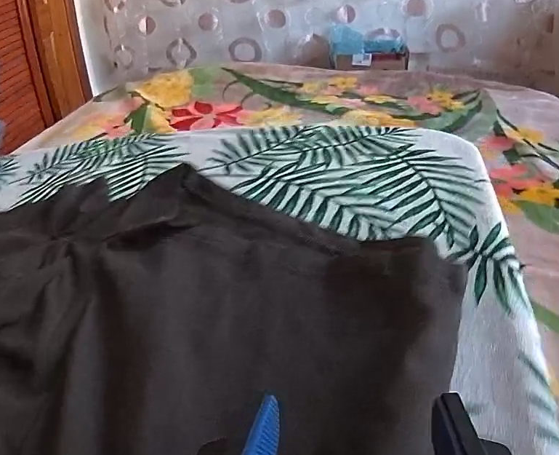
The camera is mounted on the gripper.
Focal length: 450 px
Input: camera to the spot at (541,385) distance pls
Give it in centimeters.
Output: About 18.5 centimeters from the camera.
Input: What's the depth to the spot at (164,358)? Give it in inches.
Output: Depth: 8.7 inches.
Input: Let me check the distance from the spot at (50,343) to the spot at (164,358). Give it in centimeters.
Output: Straight line: 8.1 centimeters.
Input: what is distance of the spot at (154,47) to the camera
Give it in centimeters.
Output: Approximately 199.5 centimeters.
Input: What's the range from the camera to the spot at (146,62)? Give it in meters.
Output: Estimated at 2.038 meters.
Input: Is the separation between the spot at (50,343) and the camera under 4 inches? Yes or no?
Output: no
